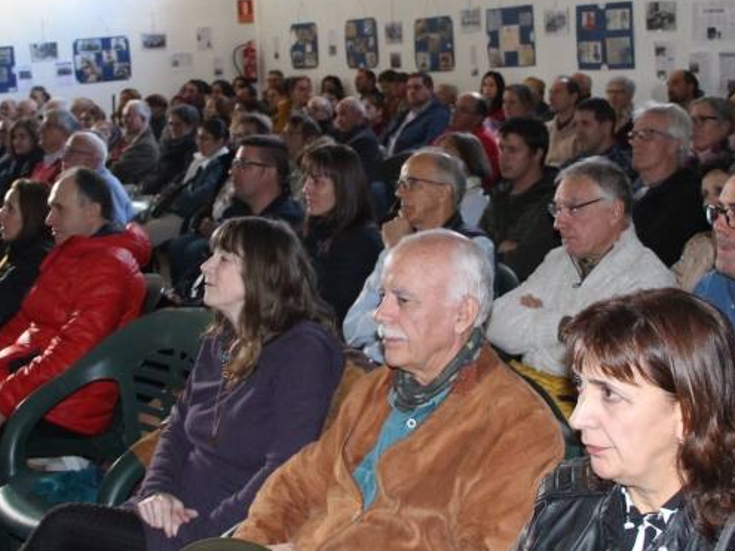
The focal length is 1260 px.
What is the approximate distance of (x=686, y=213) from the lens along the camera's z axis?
453cm

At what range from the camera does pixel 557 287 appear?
12.1 ft

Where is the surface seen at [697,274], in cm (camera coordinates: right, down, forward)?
(105, 0, 398)

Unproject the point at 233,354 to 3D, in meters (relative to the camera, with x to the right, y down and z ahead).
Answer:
(-0.32, 0.19, 3.06)

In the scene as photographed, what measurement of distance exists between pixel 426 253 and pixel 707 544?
978 mm

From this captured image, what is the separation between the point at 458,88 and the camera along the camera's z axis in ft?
37.4

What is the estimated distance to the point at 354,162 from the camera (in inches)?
179

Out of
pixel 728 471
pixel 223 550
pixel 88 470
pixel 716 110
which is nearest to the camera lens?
pixel 728 471

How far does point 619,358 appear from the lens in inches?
72.1

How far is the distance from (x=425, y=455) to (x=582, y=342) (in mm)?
578

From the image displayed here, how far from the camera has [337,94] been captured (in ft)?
41.5

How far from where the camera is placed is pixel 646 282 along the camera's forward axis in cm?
347

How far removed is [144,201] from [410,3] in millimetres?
4130

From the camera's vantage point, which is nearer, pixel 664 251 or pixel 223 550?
pixel 223 550

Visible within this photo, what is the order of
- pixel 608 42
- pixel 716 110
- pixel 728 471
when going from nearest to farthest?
1. pixel 728 471
2. pixel 716 110
3. pixel 608 42

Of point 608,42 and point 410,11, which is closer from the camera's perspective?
point 608,42

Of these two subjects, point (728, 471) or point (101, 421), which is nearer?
point (728, 471)

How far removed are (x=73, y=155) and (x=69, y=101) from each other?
304 inches

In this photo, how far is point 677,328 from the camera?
181 centimetres

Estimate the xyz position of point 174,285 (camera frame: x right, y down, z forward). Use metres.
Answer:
(-1.07, 0.06, 7.06)

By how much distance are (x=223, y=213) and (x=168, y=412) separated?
309 cm

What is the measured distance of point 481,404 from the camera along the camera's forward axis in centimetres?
235

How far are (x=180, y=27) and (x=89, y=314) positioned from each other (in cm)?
1116
